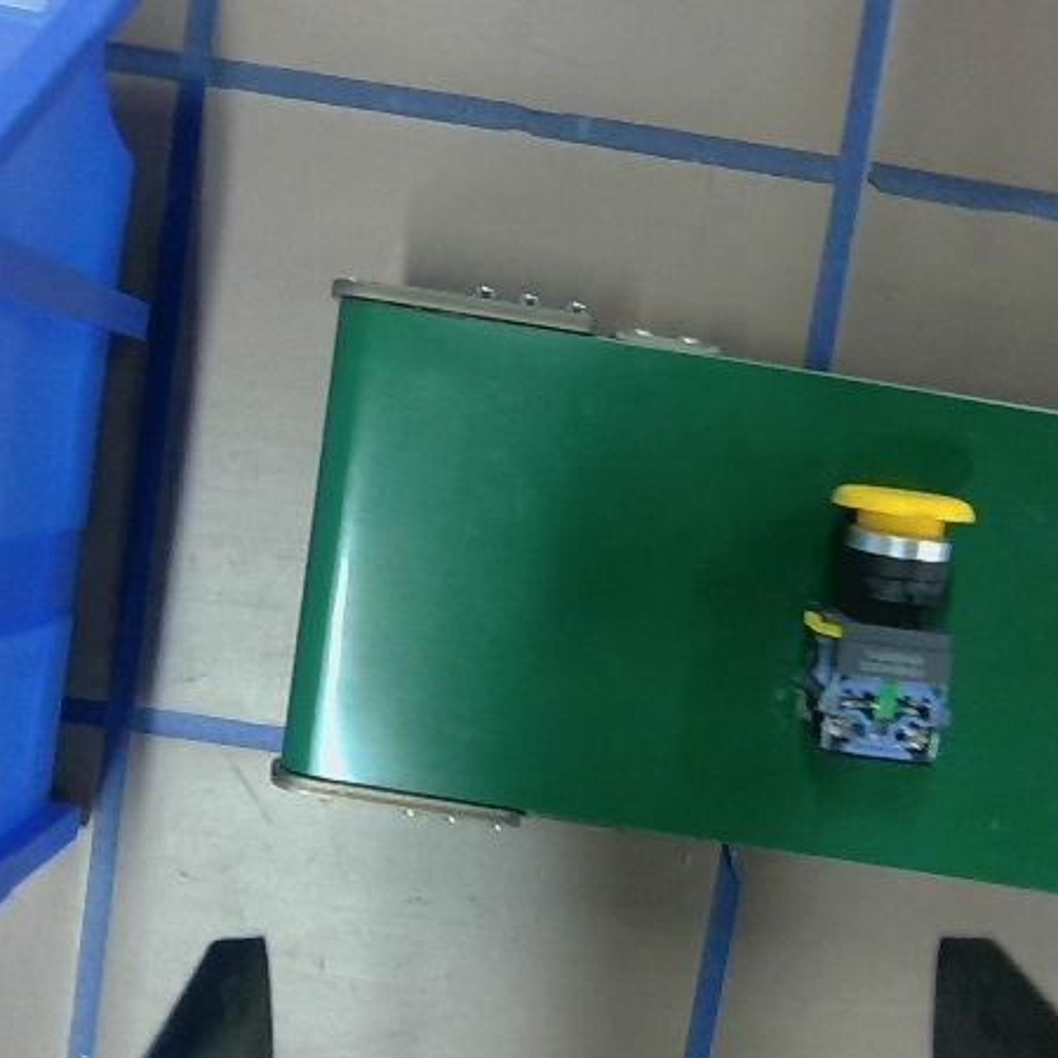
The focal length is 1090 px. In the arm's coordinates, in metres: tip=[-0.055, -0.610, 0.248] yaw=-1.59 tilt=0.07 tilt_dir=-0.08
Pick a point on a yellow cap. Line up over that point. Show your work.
Yellow cap: at (889, 511)
Spot straight below the gripper: (570, 723)
Offset right in the image ≈ 0.095 m
Offset up in the image ≈ 0.065 m
Image right, in the arm's axes = (cos(yaw), sin(yaw)) = (cos(-1.59), sin(-1.59)) = (-0.019, -1.000)
Image up, in the arm's axes = (-sin(yaw), cos(yaw)) = (1.000, -0.019)
Move = offset right × image right + offset up × image up = 0.095 × (-0.019, -1.000) + 0.065 × (1.000, -0.019) = (0.063, -0.096) m
Goal = tip + move = (-0.055, -0.610) + (0.063, -0.096) = (0.008, -0.706) m
Distance to move = √(0.063² + (-0.096)²) = 0.115 m
Lined up before moving (within 0.02 m)? 0.115 ≥ 0.02, so no
